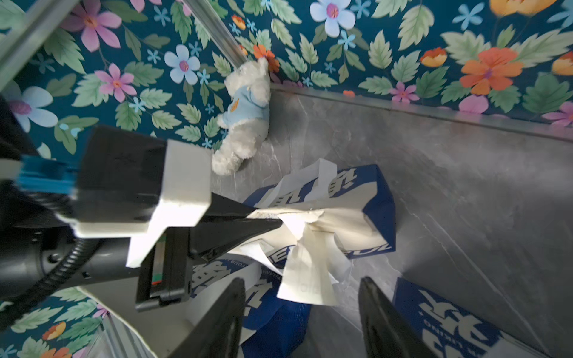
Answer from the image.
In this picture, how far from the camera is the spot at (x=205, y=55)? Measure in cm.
56.4 centimetres
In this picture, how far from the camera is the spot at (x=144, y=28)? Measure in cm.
44.9 centimetres
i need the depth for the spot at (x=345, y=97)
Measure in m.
0.496 metres
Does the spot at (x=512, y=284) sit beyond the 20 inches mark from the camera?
no
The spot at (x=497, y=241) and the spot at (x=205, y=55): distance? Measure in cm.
73.3 centimetres
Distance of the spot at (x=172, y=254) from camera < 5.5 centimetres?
no
